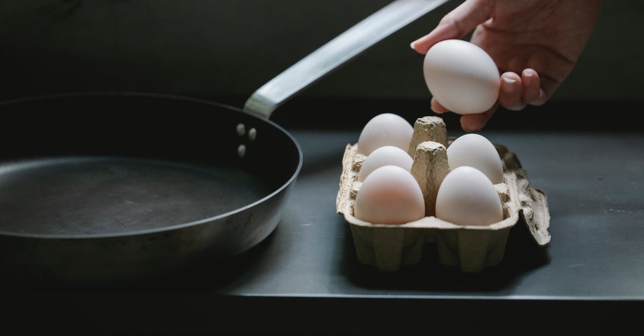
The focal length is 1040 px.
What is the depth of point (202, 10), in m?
0.918
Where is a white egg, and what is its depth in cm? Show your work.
Position in the image: (461, 76)
Edge pixels: (429, 48), (493, 104)
Span in the image = sqrt((493 - 429)^2 + (104 - 48)^2) = 85 px
Real span: about 5.7 cm
Depth = focal length * real span / span in the image = 1040 * 5.7 / 85 = 69.7 cm
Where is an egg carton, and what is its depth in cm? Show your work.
Position in the image: (434, 229)
Edge pixels: (335, 205), (548, 213)
Span in the image = sqrt((548 - 335)^2 + (213 - 205)^2) = 213 px
Real span: about 13.0 cm
Depth = focal length * real span / span in the image = 1040 * 13.0 / 213 = 63.5 cm
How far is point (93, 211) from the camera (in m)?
0.711
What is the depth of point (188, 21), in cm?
92.1
